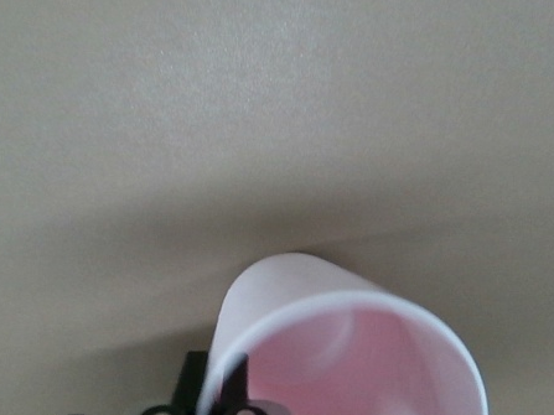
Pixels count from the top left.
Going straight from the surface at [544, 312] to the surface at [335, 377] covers 9 cm.
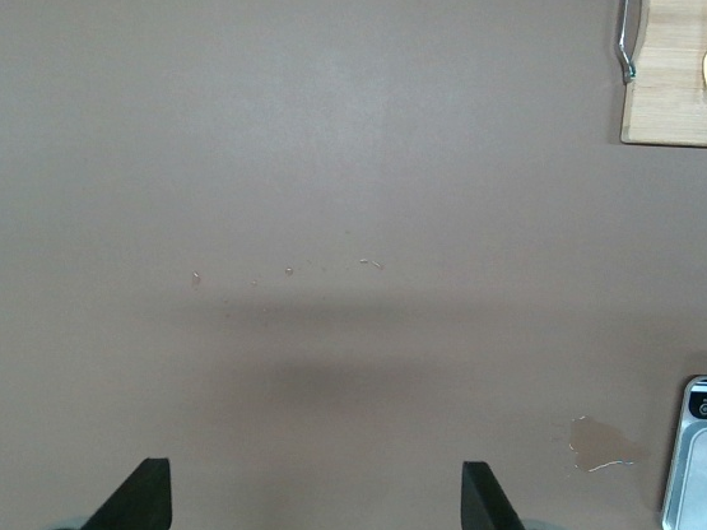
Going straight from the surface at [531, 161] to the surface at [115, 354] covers 51 cm.
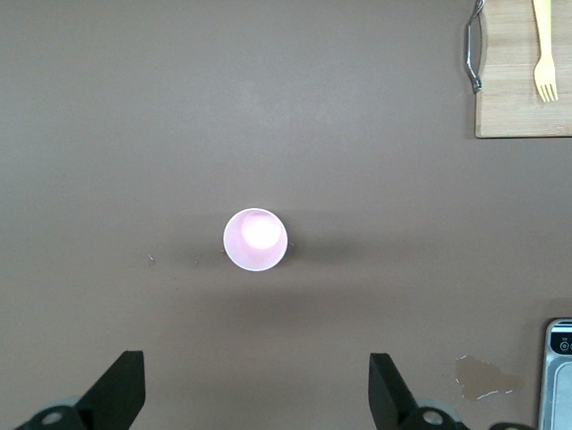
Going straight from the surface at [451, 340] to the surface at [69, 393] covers 57 cm.
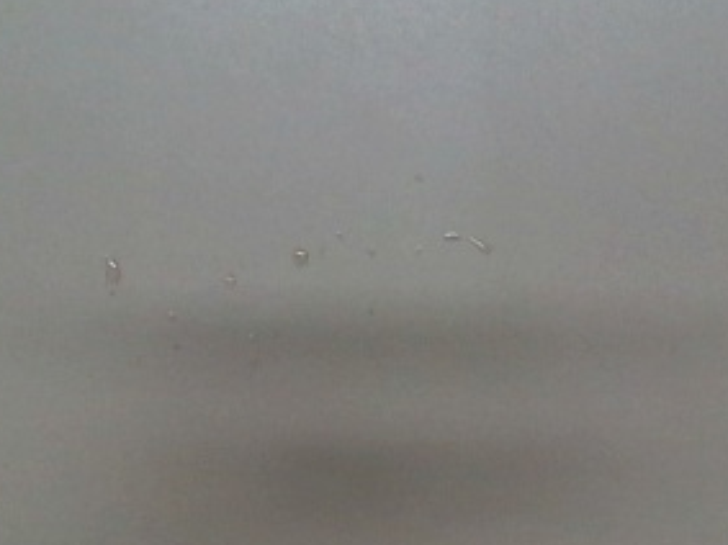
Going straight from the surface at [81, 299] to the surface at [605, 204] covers 29 cm.
